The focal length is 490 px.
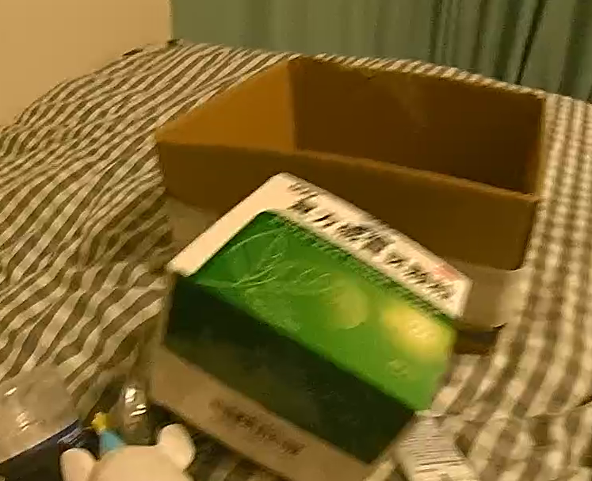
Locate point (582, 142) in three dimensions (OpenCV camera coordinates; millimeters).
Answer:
(314, -129, 483)

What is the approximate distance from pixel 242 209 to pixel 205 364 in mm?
55

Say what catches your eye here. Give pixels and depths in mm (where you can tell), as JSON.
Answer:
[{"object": "small printed tag", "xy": [433, 458], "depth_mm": 190}, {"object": "jar", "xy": [17, 417]}, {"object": "medicine box", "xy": [311, 334], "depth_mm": 140}]

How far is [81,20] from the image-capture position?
0.686 meters

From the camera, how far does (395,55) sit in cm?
190.2

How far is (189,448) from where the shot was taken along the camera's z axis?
172 millimetres

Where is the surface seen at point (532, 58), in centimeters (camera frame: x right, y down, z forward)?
(105.7, -93.5, 204.1)

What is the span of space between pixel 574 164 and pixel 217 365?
1.471 ft

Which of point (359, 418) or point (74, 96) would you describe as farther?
point (74, 96)

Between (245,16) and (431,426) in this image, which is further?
(245,16)

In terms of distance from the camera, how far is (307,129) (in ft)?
1.425

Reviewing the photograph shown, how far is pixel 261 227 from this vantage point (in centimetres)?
16.9

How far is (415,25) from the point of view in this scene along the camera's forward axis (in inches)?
78.69

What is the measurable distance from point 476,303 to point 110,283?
241 millimetres

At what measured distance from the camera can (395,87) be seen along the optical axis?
0.383 m

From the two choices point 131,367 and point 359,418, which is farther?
point 131,367

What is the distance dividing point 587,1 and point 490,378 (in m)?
2.266

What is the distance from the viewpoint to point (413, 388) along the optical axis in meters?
0.135
